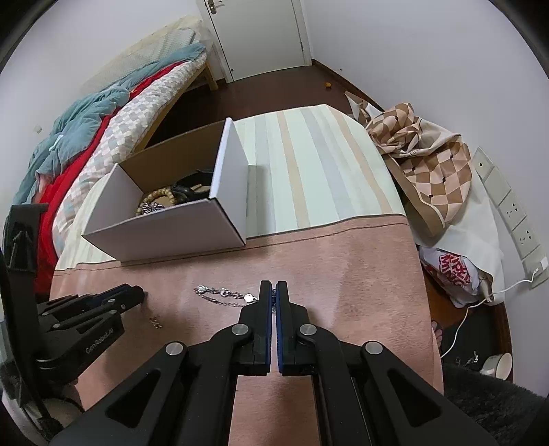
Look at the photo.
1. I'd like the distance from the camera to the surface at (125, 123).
About 21.5 in
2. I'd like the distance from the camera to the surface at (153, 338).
About 6.5 in
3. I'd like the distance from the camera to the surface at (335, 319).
About 5.8 in
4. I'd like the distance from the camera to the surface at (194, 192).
About 8.4 in
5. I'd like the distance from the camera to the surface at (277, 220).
About 8.1 in
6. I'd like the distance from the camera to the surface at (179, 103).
About 70.1 in
